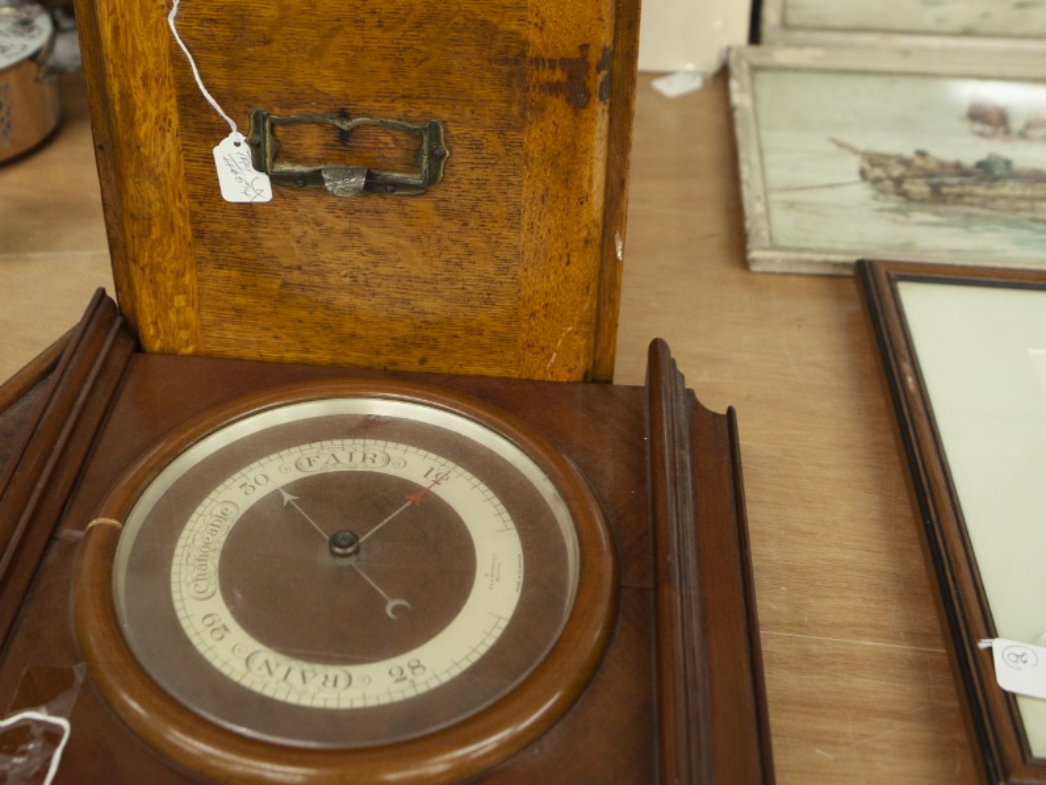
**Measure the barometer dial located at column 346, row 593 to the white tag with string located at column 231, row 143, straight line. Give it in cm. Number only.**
17.2

